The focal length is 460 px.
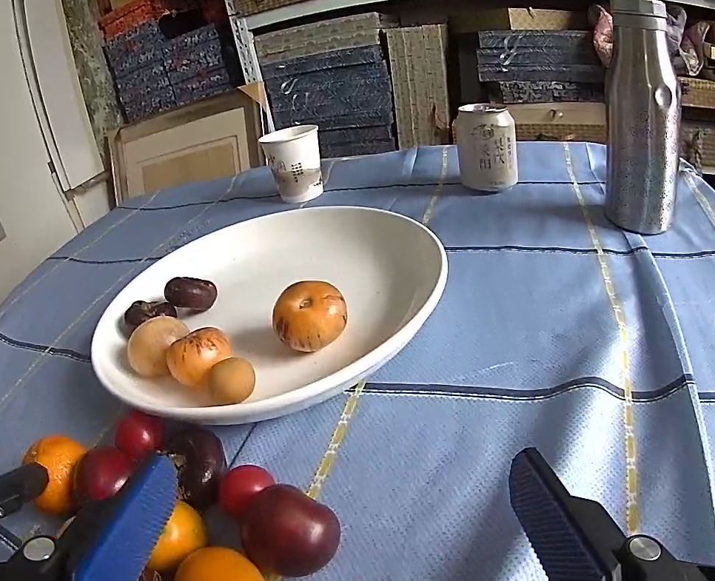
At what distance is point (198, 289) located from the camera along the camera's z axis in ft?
1.078

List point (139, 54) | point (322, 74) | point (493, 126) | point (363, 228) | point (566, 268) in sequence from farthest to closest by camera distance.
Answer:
point (139, 54), point (322, 74), point (493, 126), point (363, 228), point (566, 268)

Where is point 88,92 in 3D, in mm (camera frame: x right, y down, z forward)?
(-996, -772, 1383)

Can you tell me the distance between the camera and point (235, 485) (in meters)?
0.185

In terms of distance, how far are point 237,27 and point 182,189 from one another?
0.868m

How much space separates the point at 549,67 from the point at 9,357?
1357 millimetres

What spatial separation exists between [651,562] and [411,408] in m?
0.181

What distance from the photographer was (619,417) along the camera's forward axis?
0.197 m

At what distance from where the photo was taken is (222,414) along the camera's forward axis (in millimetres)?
204

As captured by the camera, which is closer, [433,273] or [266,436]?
[266,436]

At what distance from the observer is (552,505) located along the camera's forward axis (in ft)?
0.272

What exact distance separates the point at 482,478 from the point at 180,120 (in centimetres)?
151.5

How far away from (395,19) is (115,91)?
1.096 metres

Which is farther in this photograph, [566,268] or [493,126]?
[493,126]

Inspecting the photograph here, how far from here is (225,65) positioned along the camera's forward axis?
1379 millimetres

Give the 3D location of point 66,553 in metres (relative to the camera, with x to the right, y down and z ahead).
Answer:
(-0.056, 0.049, 0.063)

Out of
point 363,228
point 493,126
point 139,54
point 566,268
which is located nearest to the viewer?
point 566,268

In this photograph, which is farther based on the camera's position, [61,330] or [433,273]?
[61,330]

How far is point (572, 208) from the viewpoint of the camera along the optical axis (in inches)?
16.38

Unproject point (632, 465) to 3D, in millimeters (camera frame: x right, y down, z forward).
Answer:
(129, 78, 173)

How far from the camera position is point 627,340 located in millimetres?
245

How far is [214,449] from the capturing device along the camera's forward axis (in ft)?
0.683

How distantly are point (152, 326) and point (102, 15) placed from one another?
1772mm
